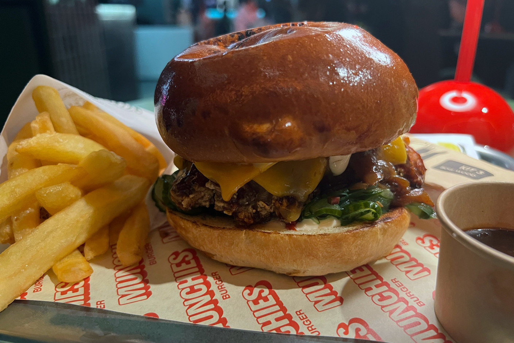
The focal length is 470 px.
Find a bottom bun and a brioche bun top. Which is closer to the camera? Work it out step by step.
Bottom bun: pixel (293, 242), depth ≈ 20.6 cm
Brioche bun top: pixel (283, 94), depth ≈ 18.1 cm
Comparison: 18.1 < 20.6
Answer: brioche bun top
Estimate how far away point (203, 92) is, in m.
0.189
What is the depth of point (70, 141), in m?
0.238
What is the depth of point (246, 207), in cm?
21.0
